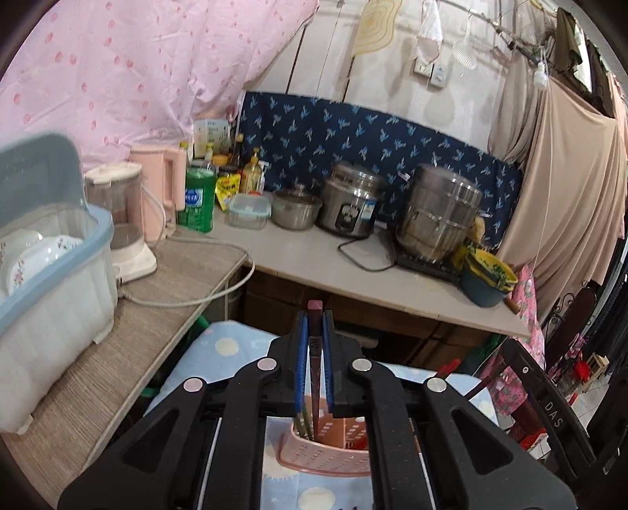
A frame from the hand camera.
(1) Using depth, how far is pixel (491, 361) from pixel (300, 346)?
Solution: 1105 millimeters.
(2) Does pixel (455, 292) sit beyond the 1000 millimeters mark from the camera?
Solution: No.
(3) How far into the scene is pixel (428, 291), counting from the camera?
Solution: 722 millimeters.
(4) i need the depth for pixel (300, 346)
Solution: 92 millimeters.
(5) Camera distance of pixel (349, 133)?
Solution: 971 millimeters.
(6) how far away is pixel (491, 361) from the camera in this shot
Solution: 761 millimeters.
